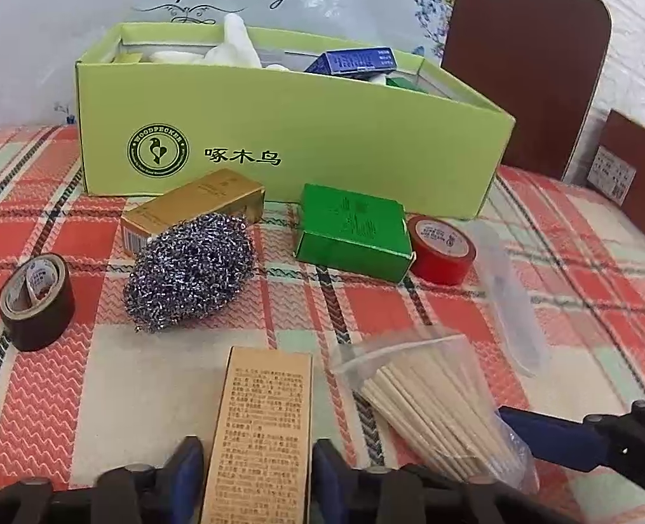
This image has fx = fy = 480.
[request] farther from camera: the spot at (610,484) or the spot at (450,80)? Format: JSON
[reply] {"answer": "spot at (450,80)"}
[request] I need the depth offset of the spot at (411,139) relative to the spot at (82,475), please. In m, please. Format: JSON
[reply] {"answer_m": 0.16}
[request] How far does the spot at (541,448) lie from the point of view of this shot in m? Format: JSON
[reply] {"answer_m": 0.17}
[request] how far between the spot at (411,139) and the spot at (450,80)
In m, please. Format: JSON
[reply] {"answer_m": 0.12}
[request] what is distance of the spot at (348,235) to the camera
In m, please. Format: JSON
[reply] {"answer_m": 0.25}
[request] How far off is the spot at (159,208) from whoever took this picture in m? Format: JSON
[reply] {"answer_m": 0.23}
